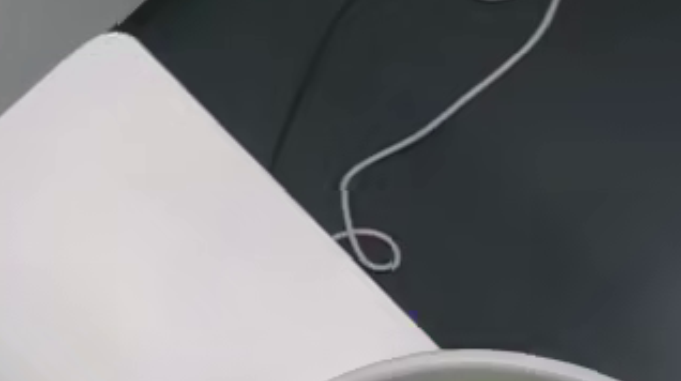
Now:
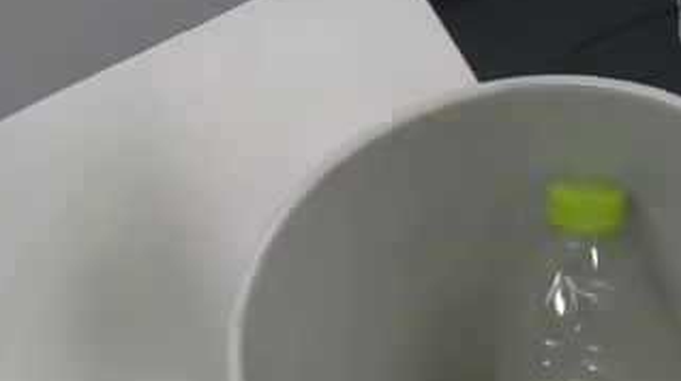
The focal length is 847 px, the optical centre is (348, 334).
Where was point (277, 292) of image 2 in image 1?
out of view
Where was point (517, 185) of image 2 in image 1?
out of view
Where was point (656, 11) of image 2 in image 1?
out of view
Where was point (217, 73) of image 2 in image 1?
out of view
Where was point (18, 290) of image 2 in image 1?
out of view
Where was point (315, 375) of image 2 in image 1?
out of view
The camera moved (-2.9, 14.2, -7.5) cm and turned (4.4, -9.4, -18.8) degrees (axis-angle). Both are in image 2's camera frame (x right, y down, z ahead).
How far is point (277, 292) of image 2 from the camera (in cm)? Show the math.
Same point in image 1: out of view, so can't triangulate
Depth by eye ≈ 33.6 cm
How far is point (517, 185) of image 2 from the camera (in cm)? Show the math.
Same point in image 1: out of view, so can't triangulate
Depth by eye ≈ 37.6 cm
